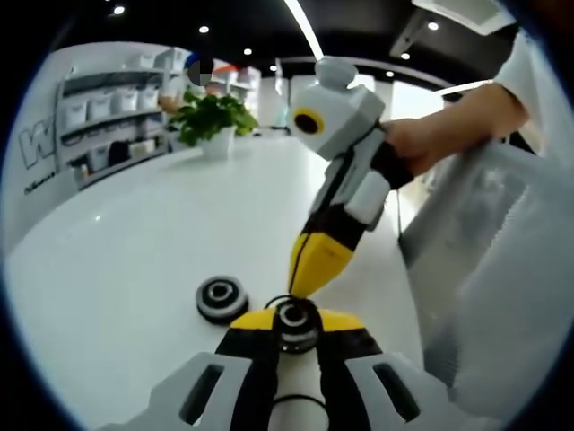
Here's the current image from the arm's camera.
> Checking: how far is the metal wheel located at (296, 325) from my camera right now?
11.2cm
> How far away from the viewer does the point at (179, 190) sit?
39.0cm
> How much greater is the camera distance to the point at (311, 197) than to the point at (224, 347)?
29.9cm
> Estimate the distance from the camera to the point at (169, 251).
19.9cm
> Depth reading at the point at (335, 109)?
12.3cm
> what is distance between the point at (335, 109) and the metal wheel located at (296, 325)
15.5cm
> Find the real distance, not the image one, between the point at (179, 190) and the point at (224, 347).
42.2cm
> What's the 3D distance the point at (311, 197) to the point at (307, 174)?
15.8cm
